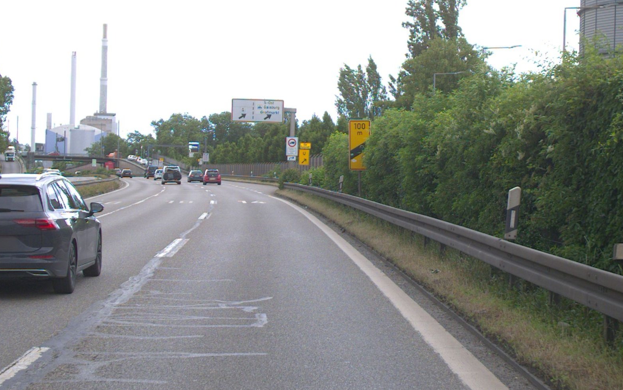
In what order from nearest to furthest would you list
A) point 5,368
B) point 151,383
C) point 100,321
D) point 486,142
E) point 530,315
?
1. point 151,383
2. point 5,368
3. point 530,315
4. point 100,321
5. point 486,142

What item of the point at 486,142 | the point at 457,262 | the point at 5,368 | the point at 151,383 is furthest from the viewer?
the point at 486,142

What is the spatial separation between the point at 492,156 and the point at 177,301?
579cm

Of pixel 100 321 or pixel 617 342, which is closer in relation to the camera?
pixel 617 342

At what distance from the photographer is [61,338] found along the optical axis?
12153 mm

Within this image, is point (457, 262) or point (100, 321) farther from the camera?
point (457, 262)

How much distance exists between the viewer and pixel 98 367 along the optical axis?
10.5m

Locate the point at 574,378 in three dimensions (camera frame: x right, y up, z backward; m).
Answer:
(1.74, -1.20, -8.99)

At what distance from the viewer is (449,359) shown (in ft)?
36.0

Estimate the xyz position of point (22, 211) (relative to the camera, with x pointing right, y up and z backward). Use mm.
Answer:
(-3162, -174, -14833)

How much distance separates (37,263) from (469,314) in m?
4.61

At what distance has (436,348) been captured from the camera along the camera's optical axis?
11.7 meters

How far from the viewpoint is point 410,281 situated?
18.8 m

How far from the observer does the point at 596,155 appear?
44.7 feet

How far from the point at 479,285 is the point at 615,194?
3.31 m

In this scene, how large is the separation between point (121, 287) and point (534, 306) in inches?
258

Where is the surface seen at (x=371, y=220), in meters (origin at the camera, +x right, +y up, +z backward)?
(1.51, -0.64, -34.01)

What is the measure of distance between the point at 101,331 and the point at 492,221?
8.05m

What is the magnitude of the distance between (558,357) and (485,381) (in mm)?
564

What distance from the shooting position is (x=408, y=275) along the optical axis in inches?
771

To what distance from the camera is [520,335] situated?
1132cm

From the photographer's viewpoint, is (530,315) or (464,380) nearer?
(464,380)

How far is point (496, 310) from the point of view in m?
13.2
